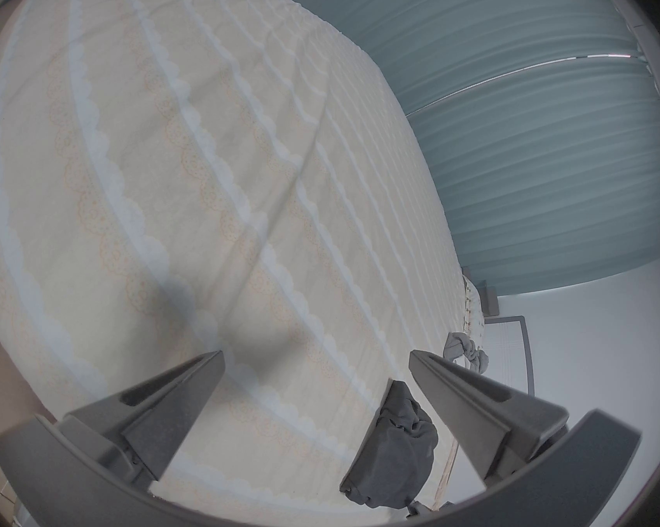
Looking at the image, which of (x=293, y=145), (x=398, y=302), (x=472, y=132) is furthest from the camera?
(x=472, y=132)

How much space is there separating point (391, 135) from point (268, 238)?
23.21 inches

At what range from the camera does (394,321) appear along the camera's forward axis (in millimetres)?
320

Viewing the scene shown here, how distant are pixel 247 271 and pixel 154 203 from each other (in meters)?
0.08

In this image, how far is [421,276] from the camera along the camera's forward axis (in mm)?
475

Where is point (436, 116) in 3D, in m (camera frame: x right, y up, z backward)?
(0.747, 0.994, -1.092)

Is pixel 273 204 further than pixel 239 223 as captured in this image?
Yes

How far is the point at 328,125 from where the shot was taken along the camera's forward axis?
26.1 centimetres

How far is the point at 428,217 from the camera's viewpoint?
67.7 centimetres

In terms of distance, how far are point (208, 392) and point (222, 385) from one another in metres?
0.05

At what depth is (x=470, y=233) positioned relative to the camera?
4.705 feet

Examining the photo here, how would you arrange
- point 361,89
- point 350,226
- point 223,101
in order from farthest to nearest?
1. point 361,89
2. point 350,226
3. point 223,101

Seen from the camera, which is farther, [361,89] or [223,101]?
[361,89]

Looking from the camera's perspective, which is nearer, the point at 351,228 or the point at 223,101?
the point at 223,101

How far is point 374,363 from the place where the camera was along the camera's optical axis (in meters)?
0.26

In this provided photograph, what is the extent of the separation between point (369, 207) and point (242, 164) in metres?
0.21

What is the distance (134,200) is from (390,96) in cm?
115.5

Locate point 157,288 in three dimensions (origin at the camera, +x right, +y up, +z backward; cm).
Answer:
(-10.0, -1.6, -9.3)

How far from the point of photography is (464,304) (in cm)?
118.5

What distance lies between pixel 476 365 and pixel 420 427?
1.581 ft

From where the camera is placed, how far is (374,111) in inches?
18.70

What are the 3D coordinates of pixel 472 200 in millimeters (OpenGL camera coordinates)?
(1071, 458, -1296)

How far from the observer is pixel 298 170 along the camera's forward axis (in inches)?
7.69
